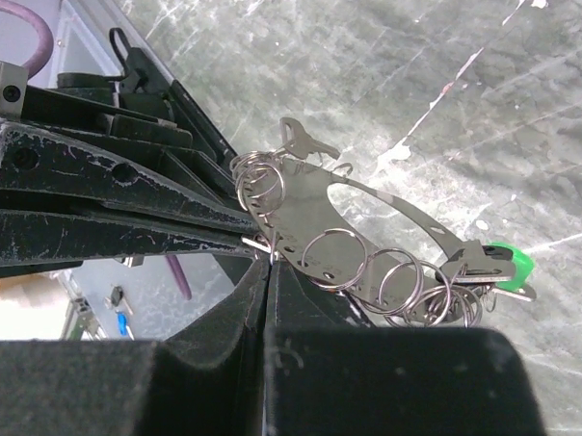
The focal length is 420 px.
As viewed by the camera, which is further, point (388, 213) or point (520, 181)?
point (388, 213)

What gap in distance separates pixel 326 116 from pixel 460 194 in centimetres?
12.9

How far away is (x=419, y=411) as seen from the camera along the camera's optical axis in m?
0.030

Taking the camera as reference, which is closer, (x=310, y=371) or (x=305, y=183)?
(x=310, y=371)

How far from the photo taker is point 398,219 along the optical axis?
13.20 inches

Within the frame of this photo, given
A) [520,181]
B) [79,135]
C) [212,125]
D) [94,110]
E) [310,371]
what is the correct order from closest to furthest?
[310,371], [79,135], [94,110], [520,181], [212,125]

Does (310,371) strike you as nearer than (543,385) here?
Yes

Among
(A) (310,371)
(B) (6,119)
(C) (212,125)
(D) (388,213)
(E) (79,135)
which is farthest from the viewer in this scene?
(C) (212,125)

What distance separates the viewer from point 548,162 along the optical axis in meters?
0.261

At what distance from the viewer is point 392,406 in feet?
0.098

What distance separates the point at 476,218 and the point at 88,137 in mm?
252

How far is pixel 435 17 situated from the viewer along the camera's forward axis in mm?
285

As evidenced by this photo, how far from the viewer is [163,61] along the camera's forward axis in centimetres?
48.7

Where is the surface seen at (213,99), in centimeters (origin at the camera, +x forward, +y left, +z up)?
(44.7, 8.3, 12.7)

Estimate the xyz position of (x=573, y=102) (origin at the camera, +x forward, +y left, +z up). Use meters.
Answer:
(0.245, -0.167, 0.069)

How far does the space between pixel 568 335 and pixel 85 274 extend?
74.5 cm

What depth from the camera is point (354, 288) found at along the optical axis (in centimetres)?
17.1

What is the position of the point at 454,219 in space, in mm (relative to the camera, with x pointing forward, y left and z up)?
(307, -120, -1)

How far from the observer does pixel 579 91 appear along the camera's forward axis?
24.3cm

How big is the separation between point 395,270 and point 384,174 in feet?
0.563

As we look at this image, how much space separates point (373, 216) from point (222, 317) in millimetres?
274

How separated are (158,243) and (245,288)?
0.072m

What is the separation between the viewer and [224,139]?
449 millimetres
